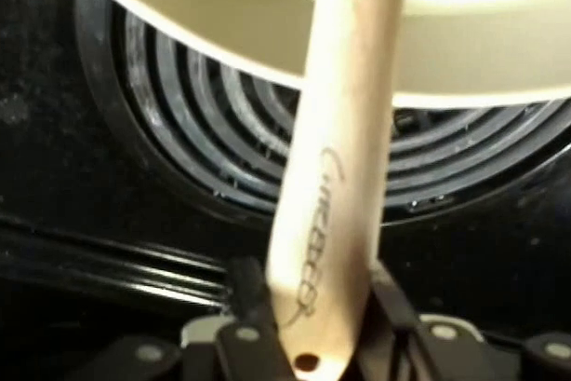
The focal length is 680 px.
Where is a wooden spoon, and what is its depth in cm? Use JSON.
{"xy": [325, 236], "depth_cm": 14.7}
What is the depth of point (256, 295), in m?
0.146
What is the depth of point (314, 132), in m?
0.148
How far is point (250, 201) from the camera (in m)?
0.317
